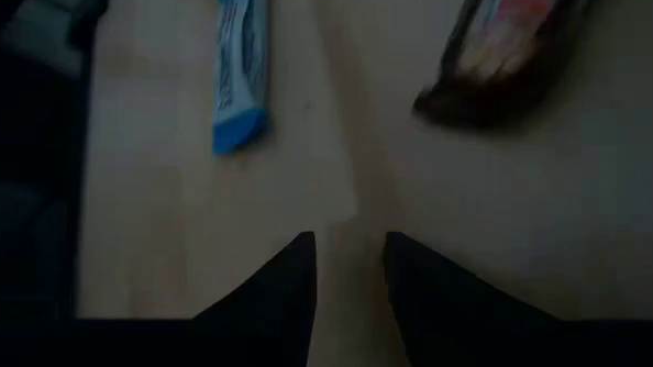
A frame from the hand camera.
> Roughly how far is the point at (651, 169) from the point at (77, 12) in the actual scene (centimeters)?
38.9 centimeters.
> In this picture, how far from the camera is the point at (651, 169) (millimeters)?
84 millimeters.
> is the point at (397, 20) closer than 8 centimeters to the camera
No.
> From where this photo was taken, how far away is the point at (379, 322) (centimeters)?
11.0 centimeters.
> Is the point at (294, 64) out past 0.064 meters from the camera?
Yes.
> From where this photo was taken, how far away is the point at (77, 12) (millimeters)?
300 millimeters.
